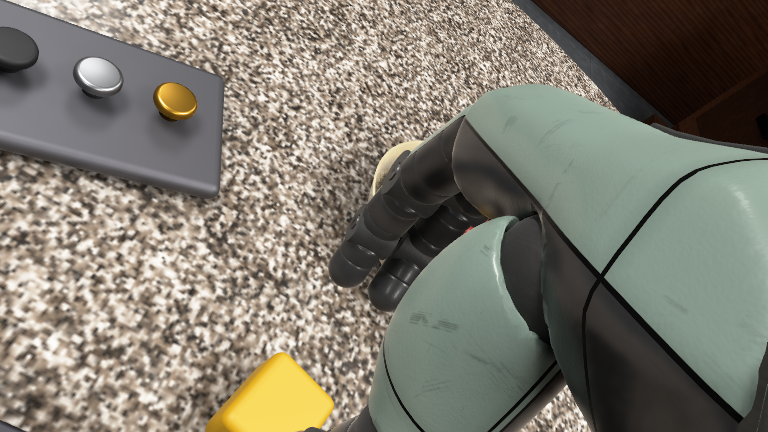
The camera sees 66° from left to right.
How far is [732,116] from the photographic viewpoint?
2.871 m

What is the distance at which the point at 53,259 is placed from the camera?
0.409 metres

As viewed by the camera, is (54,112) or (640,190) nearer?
(640,190)

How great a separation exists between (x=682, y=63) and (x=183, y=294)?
3.651 m

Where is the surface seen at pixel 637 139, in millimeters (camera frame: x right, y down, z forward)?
(37, -11, 87)

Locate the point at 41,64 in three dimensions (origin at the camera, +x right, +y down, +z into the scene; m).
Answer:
(-0.266, -0.118, 0.458)

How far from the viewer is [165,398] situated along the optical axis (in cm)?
40.6

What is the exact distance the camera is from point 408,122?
2.399 feet

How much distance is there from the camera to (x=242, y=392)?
397mm

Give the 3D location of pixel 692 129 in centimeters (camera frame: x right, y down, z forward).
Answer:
(161.2, -45.2, 308.0)

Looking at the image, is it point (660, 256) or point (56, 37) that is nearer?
point (660, 256)

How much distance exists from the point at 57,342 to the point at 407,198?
12.40 inches

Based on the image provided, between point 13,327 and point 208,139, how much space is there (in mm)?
214

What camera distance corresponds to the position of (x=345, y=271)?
19.7 cm

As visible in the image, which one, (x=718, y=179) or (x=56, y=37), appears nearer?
(x=718, y=179)

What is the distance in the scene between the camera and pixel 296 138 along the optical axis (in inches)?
23.80

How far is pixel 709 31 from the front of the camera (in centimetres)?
326.8

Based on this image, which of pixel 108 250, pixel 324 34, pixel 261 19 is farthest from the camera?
pixel 324 34

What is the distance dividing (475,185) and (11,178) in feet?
1.361

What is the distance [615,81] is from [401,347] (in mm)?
3774

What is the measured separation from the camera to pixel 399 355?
0.099m

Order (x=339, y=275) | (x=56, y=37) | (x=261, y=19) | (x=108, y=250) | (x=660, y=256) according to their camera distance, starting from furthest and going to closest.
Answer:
(x=261, y=19) → (x=56, y=37) → (x=108, y=250) → (x=339, y=275) → (x=660, y=256)

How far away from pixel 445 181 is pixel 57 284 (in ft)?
1.137
